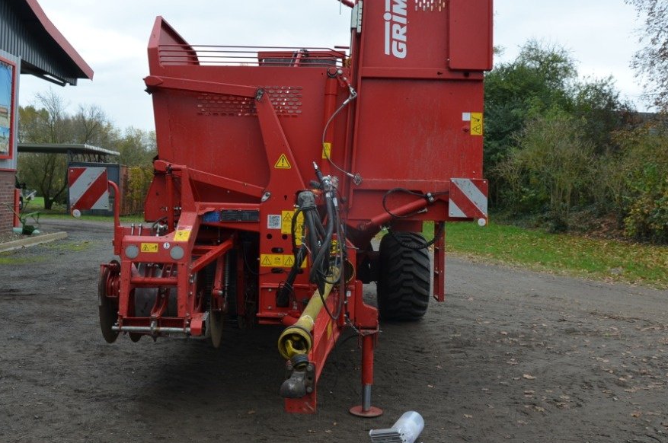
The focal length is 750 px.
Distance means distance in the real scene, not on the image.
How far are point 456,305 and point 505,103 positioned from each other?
94.2 ft

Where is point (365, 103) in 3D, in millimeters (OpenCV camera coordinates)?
(245, -911, 5773)

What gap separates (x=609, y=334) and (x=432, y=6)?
450 centimetres

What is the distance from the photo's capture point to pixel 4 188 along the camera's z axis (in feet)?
57.1

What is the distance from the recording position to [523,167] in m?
28.1

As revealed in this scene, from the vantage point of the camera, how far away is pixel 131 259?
4.88m

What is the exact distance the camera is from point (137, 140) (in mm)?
40618

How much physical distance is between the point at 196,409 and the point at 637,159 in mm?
19846

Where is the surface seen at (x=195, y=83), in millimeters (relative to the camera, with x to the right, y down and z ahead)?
(-1062, -1059, 5732)

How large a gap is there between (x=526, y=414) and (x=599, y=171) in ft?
65.2

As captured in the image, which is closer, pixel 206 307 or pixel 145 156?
pixel 206 307

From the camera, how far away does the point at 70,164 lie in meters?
6.49

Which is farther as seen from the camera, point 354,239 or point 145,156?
point 145,156

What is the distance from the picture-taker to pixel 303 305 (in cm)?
558

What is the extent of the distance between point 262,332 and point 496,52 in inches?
1479

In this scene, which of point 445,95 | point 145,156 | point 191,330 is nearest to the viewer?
point 191,330

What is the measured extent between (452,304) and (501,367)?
333cm

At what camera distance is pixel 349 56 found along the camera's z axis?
5982 mm

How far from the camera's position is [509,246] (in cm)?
2052

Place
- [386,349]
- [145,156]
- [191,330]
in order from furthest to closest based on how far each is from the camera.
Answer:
[145,156] → [386,349] → [191,330]

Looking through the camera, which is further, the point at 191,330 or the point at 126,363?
the point at 126,363

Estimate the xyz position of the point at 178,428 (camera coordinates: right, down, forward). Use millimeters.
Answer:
(-1005, 1336, 4880)

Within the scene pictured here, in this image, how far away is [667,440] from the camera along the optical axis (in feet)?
16.3
